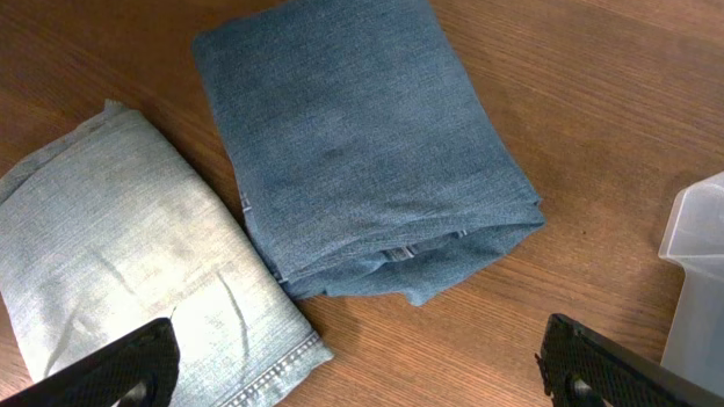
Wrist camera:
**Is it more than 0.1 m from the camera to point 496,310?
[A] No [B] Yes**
[B] Yes

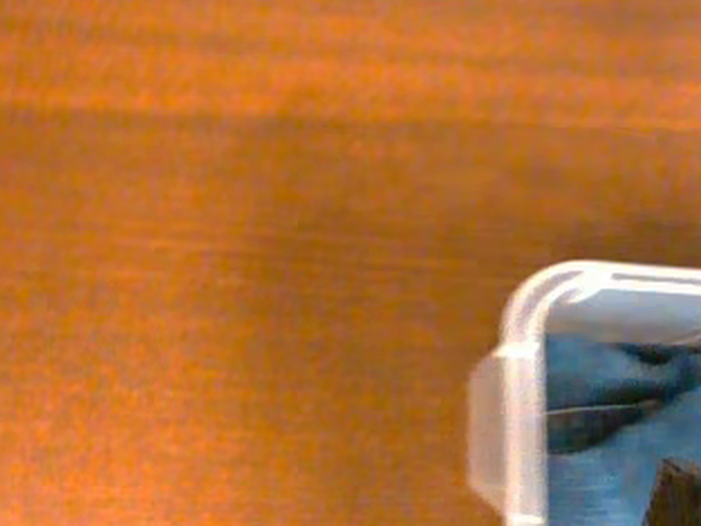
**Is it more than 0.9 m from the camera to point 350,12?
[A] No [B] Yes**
[A] No

